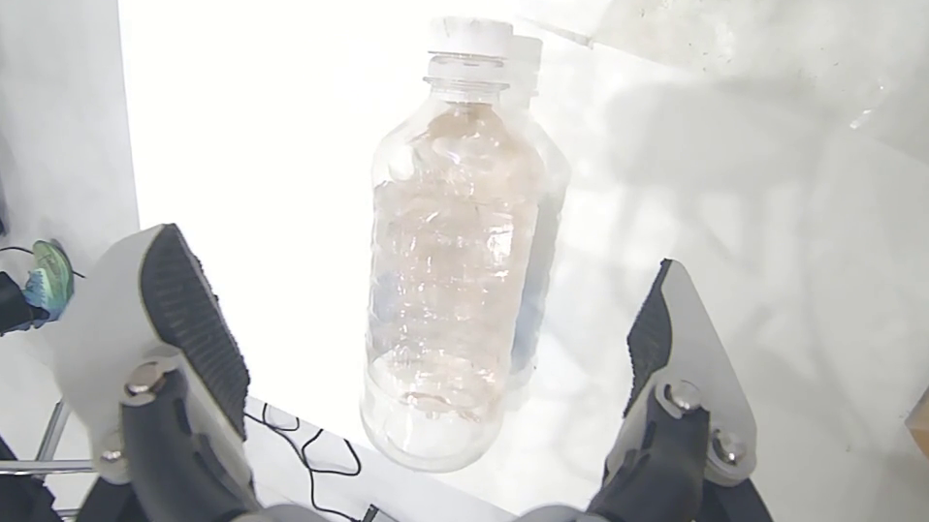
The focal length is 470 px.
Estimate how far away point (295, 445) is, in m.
1.306
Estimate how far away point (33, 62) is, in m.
1.215
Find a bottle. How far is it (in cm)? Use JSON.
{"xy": [427, 278], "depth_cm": 17.7}
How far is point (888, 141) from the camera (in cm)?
14.8
